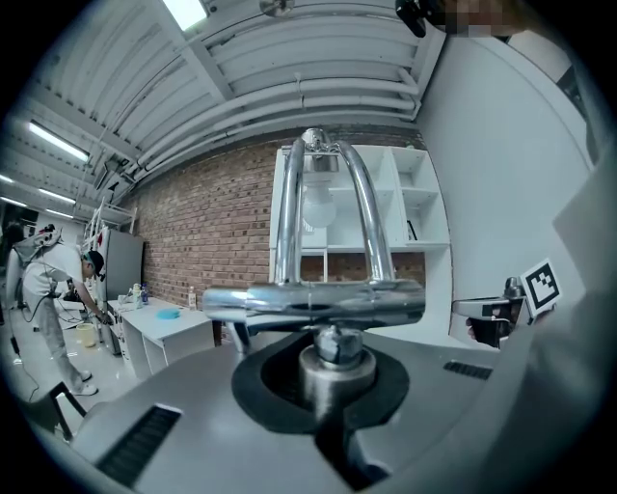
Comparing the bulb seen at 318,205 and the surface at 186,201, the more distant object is the surface at 186,201.
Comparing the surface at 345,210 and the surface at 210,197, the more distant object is the surface at 210,197.
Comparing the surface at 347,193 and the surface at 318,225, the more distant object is the surface at 347,193.
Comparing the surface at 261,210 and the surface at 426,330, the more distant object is the surface at 261,210.
